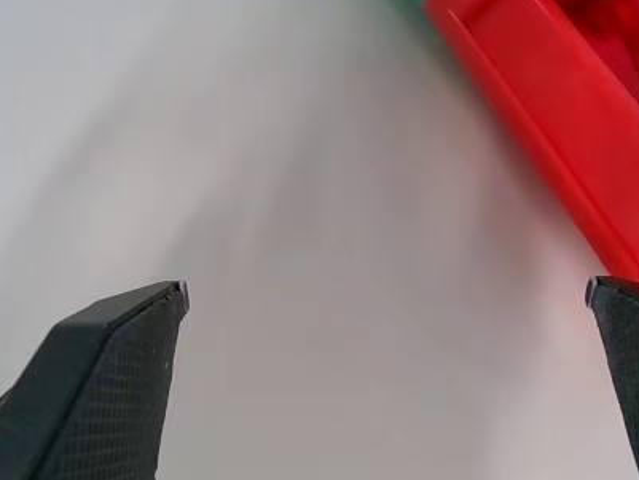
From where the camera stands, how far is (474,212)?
0.614ft

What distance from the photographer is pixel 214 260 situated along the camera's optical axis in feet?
0.567

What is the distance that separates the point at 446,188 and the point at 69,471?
147 mm

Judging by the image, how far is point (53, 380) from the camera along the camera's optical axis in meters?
0.068

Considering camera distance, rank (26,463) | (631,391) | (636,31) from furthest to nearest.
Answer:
(636,31)
(631,391)
(26,463)

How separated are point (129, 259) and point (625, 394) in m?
0.126

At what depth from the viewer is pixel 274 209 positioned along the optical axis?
0.600 feet

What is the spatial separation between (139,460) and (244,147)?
124 mm

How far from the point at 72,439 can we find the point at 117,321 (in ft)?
0.058

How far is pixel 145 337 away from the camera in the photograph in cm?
8.6

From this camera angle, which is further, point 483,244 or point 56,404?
point 483,244

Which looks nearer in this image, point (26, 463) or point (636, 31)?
point (26, 463)

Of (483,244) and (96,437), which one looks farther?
(483,244)

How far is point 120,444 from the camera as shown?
0.075m

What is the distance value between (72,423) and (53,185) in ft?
0.426

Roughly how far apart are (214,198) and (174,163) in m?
0.017

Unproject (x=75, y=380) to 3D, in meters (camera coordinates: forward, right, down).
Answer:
(0.067, -0.025, 0.015)

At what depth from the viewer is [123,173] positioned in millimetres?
184

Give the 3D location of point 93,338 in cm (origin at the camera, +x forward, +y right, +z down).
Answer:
(7.4, -2.6, 1.1)

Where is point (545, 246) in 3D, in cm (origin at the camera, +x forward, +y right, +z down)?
(18.2, 6.7, 0.2)

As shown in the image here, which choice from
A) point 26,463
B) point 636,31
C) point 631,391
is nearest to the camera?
point 26,463

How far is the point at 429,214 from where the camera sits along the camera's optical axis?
18.6 cm

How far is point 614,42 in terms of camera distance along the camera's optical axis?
18.2cm
